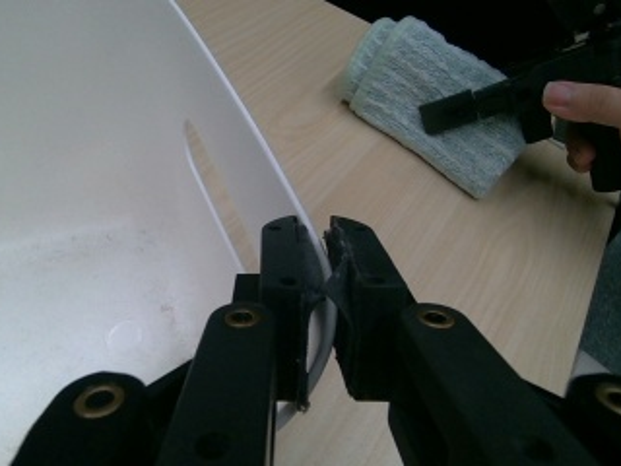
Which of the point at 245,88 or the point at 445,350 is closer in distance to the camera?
the point at 445,350

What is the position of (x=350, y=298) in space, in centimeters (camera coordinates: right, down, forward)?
(0.8, 1.3, 8.7)

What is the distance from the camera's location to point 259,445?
0.049 metres

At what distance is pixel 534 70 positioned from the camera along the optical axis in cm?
27.8

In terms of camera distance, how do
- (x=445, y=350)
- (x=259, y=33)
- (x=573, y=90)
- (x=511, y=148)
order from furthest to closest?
(x=259, y=33) → (x=511, y=148) → (x=573, y=90) → (x=445, y=350)

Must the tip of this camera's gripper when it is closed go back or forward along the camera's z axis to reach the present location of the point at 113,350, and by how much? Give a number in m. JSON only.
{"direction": "forward", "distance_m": 0.100}

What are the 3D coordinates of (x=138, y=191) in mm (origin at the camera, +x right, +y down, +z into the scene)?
(-106, -26, 251)

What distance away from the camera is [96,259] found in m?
0.240

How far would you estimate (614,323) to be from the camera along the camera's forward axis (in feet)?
4.361

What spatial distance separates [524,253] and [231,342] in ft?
0.990

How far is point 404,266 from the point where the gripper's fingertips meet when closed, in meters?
0.186

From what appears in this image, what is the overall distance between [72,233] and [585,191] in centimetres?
39.7

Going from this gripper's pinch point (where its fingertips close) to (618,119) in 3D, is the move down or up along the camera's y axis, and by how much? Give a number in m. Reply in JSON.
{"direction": "up", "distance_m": 0.074}

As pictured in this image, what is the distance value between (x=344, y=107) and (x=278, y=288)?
0.323 metres

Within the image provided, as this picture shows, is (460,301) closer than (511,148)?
Yes

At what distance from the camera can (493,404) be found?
0.186 ft

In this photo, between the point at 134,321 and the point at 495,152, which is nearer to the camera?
the point at 134,321

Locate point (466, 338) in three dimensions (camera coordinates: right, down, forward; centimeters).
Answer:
(2.5, 1.7, 7.1)

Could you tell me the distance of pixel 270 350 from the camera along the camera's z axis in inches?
2.57

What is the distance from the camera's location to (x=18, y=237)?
0.233m

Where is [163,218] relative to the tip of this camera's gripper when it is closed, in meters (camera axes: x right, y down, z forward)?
(-0.093, -0.017, 0.144)

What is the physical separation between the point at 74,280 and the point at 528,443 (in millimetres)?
241

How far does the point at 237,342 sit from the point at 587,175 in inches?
16.22

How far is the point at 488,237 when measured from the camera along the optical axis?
1.045 ft

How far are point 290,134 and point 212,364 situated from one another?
29.9cm

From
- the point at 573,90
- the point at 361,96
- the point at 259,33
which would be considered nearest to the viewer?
the point at 573,90

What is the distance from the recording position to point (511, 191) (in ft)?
1.160
